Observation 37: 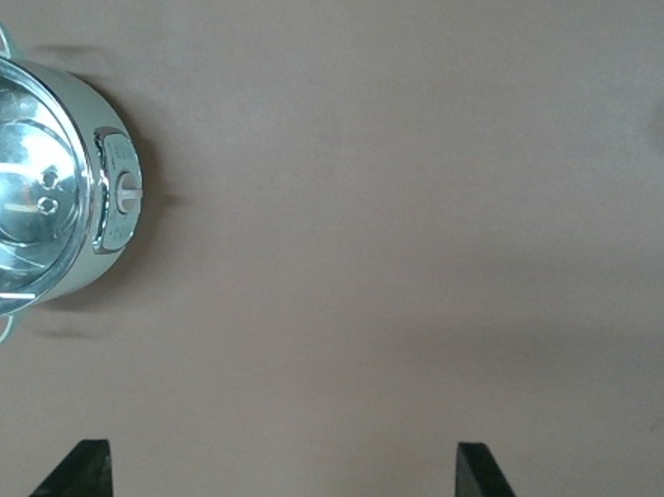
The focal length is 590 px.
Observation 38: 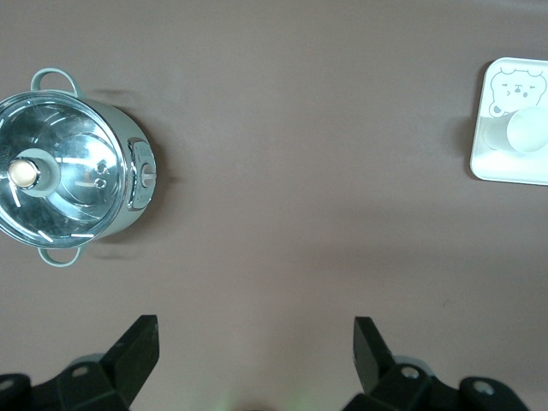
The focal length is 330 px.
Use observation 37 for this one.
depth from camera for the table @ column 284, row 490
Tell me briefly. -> It's about 68 centimetres away.
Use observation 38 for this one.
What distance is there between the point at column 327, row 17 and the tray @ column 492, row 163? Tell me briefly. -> Roughly 41 centimetres in a straight line.
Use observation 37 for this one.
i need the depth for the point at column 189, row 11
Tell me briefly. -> Somewhere near 62 centimetres.
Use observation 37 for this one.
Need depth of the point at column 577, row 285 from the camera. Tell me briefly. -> Roughly 64 centimetres.
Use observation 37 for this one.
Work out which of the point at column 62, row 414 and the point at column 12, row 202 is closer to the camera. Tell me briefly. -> The point at column 12, row 202 is closest.
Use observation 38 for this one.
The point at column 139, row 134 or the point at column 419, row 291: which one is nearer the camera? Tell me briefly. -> The point at column 139, row 134, I think.
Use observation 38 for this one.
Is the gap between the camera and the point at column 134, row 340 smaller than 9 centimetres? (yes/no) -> no
